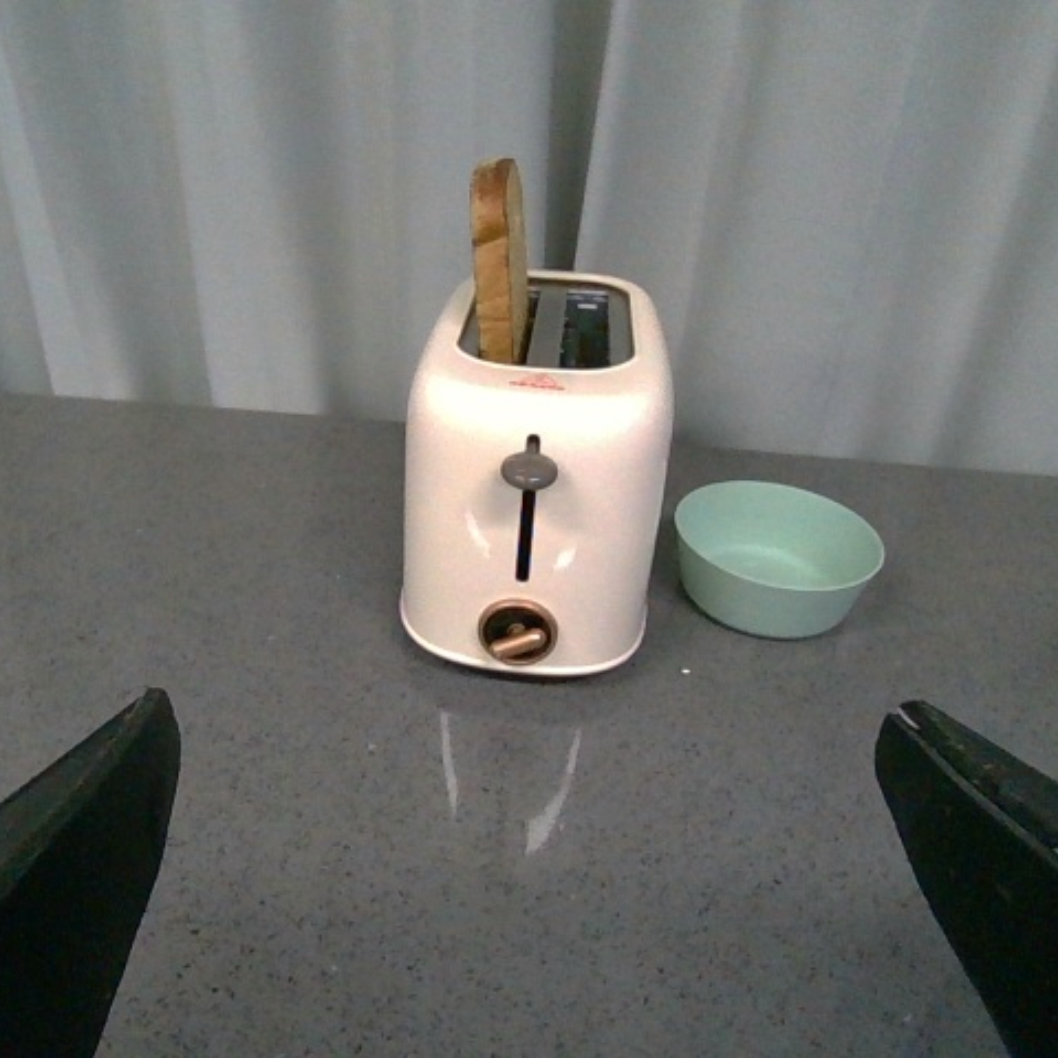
Q1. To pick up the cream two-slot toaster, how wide is it across?
A1. approximately 11.8 cm

Q2. To pick up the mint green round bowl, how wide is it across?
A2. approximately 11.5 cm

Q3. Please tell me the depth of the bread slice as seen from the camera.
A3. approximately 41.4 cm

